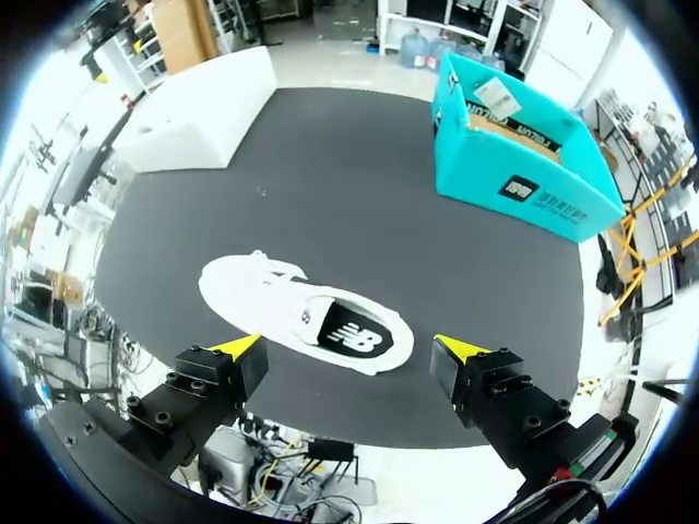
What is the true 3D distance from the point at [418, 79] to the sneaker at [311, 317]?
Answer:
97.9in
What is the true 3D distance from the point at [451, 320] to the point at [377, 324]?
Answer:
4.7in
What is the true 3D distance from the point at [442, 349] to the point at [370, 142]?
Answer:
16.0in
What is the true 3D distance from the point at [371, 199] to the point at [285, 194]?
Answer:
5.7in
What's the range from the camera to the sneaker at [311, 317]?
Answer:
8.2in
